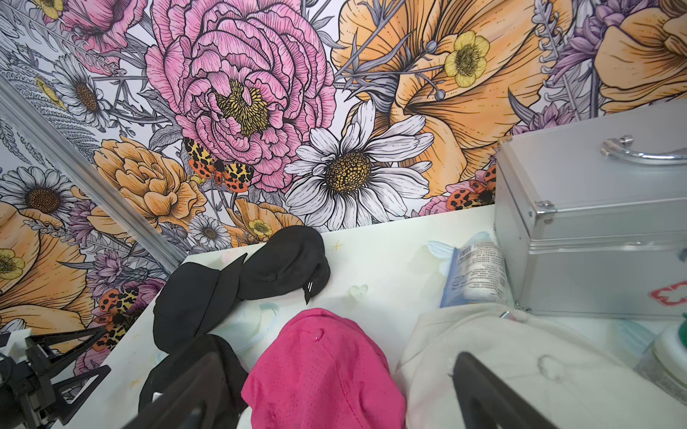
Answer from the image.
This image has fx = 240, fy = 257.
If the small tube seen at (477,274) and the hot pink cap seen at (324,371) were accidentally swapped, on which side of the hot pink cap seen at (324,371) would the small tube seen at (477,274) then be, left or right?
Left.
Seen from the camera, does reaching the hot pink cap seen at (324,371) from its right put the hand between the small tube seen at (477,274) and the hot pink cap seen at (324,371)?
Yes.
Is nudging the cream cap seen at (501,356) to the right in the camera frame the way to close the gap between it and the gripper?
No.
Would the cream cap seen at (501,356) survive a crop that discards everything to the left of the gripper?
Yes.
